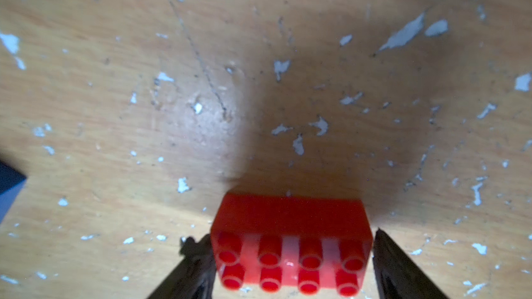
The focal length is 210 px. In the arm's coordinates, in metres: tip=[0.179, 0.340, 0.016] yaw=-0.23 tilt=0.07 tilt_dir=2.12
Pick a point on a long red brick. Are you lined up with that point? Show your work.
Long red brick: pixel (291, 217)
Going straight down, the gripper lands at: (290, 244)
Offset right in the image ≈ 0.000 m
Offset up in the image ≈ 0.014 m
Image right, in the arm's axes = (cos(yaw), sin(yaw)) = (cos(-0.23), sin(-0.23)) = (0.974, -0.228)
Image up, in the arm's axes = (-sin(yaw), cos(yaw)) = (0.228, 0.974)
Move = offset right * image right + offset up * image up = 0.000 * (0.974, -0.228) + 0.014 * (0.228, 0.974) = (0.003, 0.014) m
New position = tip + move = (0.179, 0.340) + (0.003, 0.014) = (0.182, 0.354) m
Distance to move = sqrt(0.003^2 + 0.014^2) = 0.014 m
Lined up (within 0.02 m)? 0.014 < 0.02, so yes
